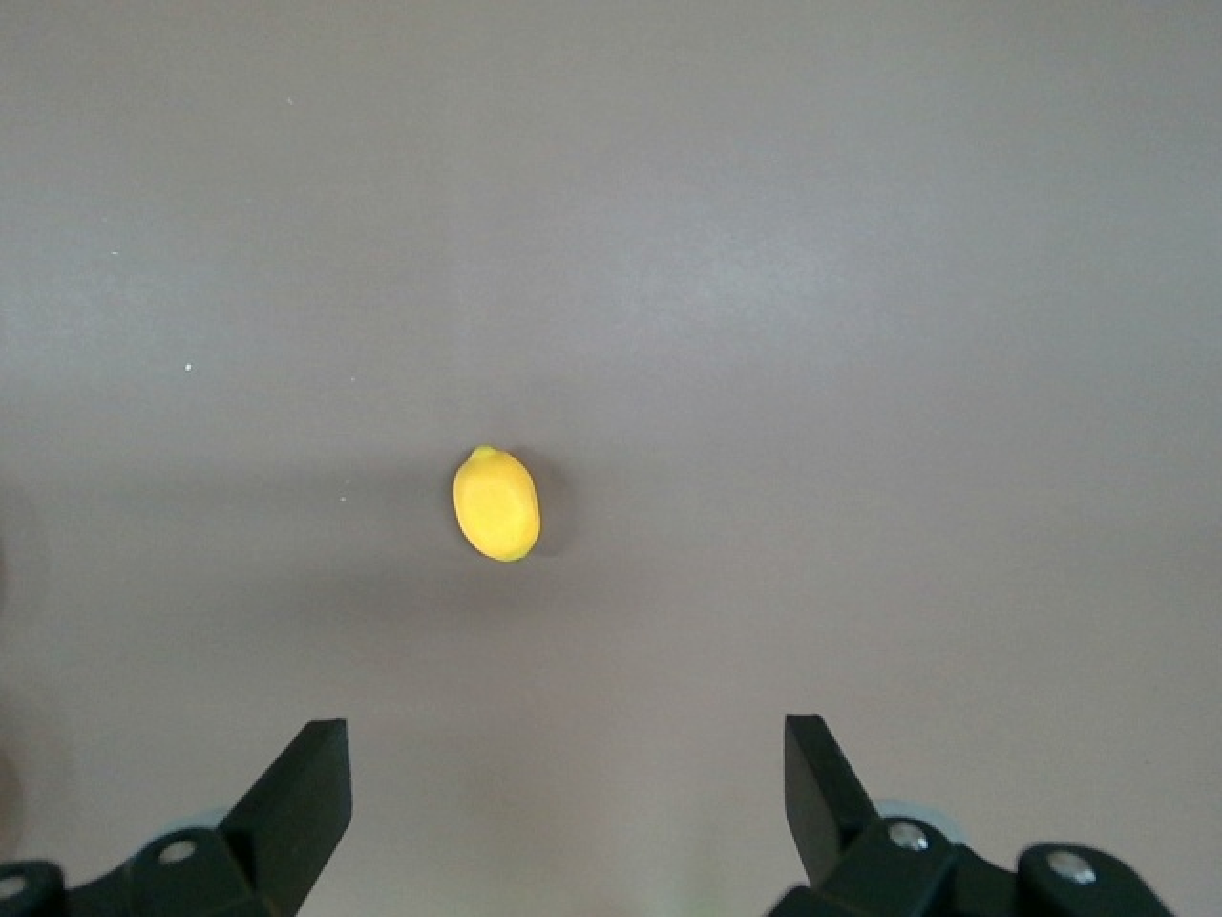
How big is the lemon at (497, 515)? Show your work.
Real size ≈ 8.7 cm
Edge pixels: (486, 446), (505, 560)
Size in the image = √((505 - 486)² + (560 - 446)²) = 116 px
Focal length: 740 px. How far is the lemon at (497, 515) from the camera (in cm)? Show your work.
Depth = focal length · real size / size in the image = 740 · 8.7 / 116 = 55.5 cm
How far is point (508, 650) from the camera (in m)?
0.624
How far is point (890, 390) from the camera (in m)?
0.591
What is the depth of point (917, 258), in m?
0.575
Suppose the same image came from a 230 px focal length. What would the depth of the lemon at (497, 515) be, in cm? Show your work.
Depth = focal length · real size / size in the image = 230 · 8.7 / 116 = 17.2 cm
